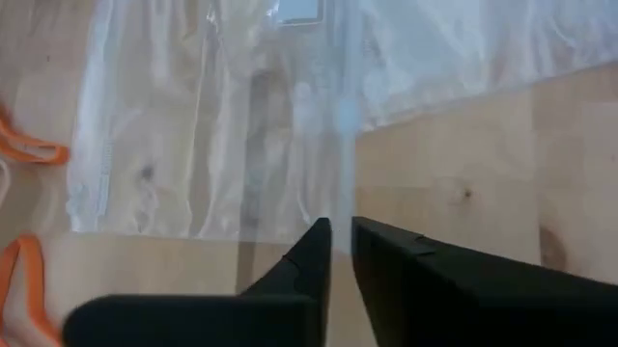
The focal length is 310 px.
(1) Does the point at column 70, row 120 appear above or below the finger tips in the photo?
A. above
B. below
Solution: A. above
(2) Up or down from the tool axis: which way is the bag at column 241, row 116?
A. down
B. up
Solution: B. up
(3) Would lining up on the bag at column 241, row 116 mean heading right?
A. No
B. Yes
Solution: A. No
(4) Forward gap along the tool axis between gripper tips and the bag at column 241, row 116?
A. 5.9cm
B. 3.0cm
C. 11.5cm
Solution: A. 5.9cm
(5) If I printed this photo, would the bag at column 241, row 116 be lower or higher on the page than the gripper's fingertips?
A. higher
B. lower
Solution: A. higher
